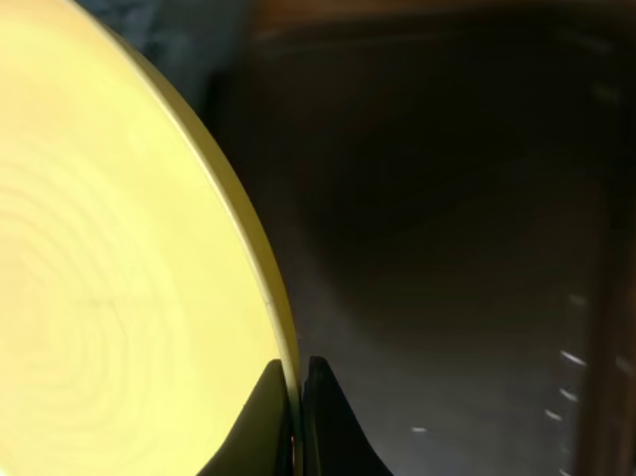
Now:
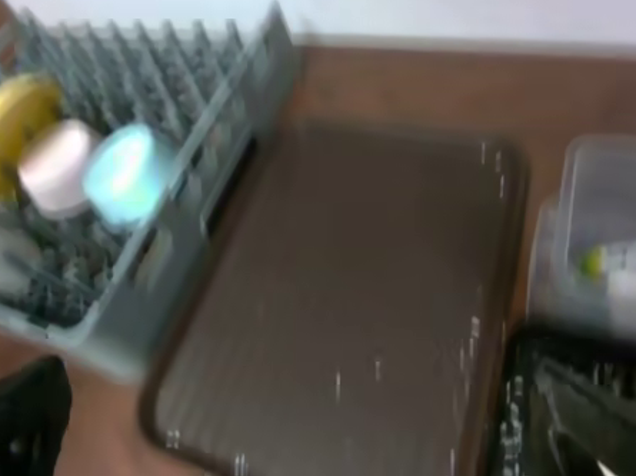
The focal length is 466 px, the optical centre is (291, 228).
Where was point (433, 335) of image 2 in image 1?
[503, 379]
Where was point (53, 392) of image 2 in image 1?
on the gripper
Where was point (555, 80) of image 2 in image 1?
out of view
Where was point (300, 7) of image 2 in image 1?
out of view
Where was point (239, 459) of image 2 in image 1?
out of view
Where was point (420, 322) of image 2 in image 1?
[480, 358]
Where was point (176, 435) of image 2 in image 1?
out of view
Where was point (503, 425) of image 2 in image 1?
out of view
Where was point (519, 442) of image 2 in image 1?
out of view
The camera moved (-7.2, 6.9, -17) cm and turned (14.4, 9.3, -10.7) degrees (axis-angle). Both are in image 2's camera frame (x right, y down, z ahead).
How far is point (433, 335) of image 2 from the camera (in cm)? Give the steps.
In image 1: (503, 379)
Lens distortion: small
With the camera's turn undone = (503, 379) rotated by (-14.4, -9.3, 10.7) degrees = (394, 544)
Disparity in y = 544 - 335 = 209 px
Pixels from centre = 544 - 228 = 316 px
Depth = (focal length * move down - pixels from centre * move ahead) / disparity = (466 * 6.9 - 316 * (-17)) / 209 = (3215.4 - (-5372)) / 209 = 8587.4 / 209 = 41.1 cm
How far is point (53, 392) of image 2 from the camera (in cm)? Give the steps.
In image 1: it moves with the camera, so can't triangulate
Depth by eye ~ 9.1 cm
